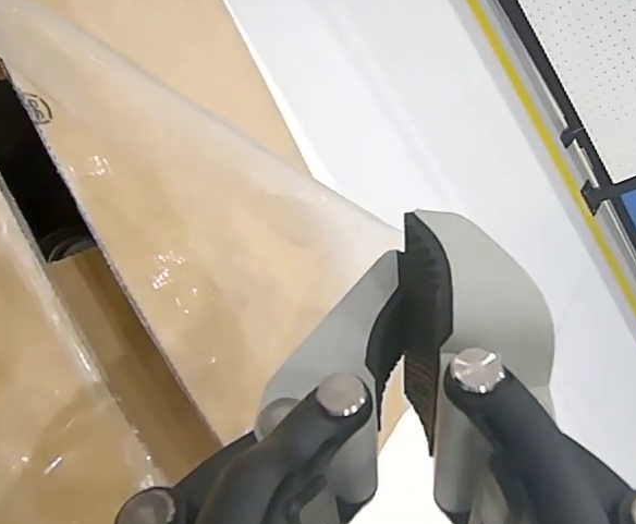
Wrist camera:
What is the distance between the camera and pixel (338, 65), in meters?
The depth is 1.415 meters.
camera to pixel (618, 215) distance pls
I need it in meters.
Looks like 2.218 meters.
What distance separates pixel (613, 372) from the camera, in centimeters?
It's 191.1 centimeters away.
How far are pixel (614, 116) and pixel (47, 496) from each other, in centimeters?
Looks like 234.1 centimeters.
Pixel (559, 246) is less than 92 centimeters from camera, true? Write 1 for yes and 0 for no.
0
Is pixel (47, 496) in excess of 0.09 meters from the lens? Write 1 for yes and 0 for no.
1
